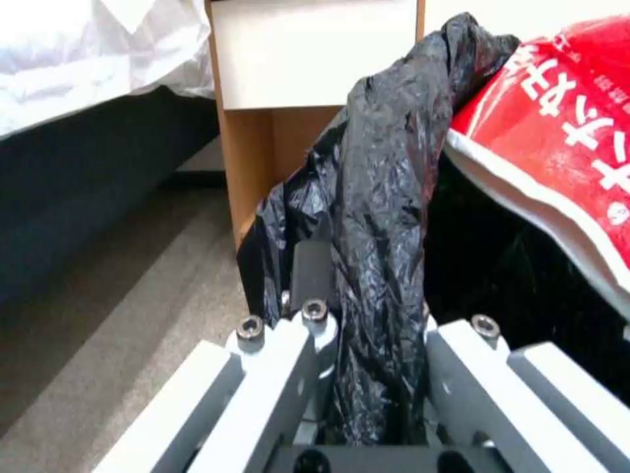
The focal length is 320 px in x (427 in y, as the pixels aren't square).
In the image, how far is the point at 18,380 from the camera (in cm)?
54.4

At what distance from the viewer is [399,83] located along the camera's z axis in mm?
122

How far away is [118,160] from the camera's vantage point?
0.524 m

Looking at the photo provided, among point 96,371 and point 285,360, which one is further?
point 96,371

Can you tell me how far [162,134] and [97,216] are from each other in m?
0.194

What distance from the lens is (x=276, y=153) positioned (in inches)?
38.98

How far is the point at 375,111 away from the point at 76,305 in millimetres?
793

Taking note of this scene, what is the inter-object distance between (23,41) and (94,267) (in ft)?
1.888

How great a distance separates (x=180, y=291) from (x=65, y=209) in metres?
0.299

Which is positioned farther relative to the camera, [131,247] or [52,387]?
[131,247]

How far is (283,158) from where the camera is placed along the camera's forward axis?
995 mm

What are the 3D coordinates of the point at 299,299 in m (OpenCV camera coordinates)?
(-0.004, 0.016, 0.105)

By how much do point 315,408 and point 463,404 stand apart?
0.040m

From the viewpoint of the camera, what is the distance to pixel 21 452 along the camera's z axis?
1.465 feet

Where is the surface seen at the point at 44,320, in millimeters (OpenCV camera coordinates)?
(-556, 131, 659)

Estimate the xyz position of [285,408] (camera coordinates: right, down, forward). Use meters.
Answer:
(-0.006, 0.030, 0.075)

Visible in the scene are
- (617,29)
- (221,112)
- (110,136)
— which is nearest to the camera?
(617,29)

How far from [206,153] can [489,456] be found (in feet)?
3.865

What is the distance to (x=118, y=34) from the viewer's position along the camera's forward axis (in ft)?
1.393

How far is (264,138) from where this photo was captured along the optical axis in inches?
34.81

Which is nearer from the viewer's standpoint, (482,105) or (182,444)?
(182,444)

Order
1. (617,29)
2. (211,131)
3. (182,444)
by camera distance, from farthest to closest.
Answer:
(211,131) → (617,29) → (182,444)

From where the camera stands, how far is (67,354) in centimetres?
58.3
